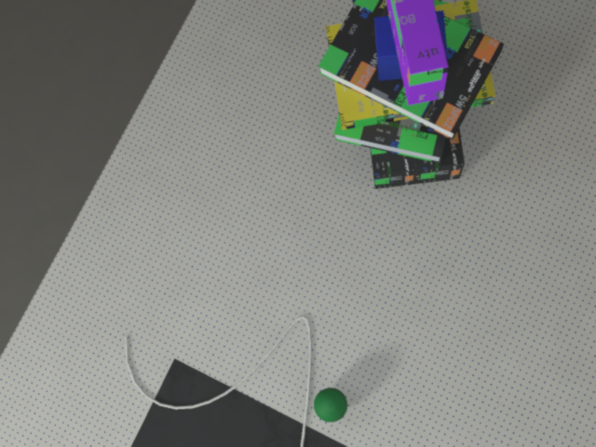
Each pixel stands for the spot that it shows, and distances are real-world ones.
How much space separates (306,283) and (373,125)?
9.08 inches

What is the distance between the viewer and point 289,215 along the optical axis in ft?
3.488

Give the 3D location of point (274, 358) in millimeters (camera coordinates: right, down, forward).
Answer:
(-31, 177, 1031)

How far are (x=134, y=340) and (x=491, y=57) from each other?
1.913 ft

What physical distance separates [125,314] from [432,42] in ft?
1.849

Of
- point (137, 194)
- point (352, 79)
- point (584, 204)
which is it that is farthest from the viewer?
point (137, 194)

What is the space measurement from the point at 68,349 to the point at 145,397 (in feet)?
0.418

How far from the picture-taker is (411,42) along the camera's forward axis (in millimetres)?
754

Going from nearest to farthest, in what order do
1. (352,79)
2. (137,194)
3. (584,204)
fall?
(352,79), (584,204), (137,194)

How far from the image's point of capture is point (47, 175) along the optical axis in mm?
2109

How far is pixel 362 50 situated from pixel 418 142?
12.8cm

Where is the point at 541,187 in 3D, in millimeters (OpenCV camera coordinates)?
(318, -47, 1029)

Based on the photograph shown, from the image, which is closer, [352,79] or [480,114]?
[352,79]

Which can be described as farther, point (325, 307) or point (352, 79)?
point (325, 307)

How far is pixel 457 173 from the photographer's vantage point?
3.327 ft

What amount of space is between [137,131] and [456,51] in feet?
1.513

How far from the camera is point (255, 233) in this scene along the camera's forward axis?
1064mm

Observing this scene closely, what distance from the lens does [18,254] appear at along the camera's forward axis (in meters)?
2.079

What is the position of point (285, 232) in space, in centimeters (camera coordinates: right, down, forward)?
(-1.7, 1.2, 106.0)

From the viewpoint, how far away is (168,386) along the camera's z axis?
3.416ft

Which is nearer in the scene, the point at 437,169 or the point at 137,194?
the point at 437,169

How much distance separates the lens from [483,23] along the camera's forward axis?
107.9 cm

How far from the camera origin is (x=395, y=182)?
1.026 metres
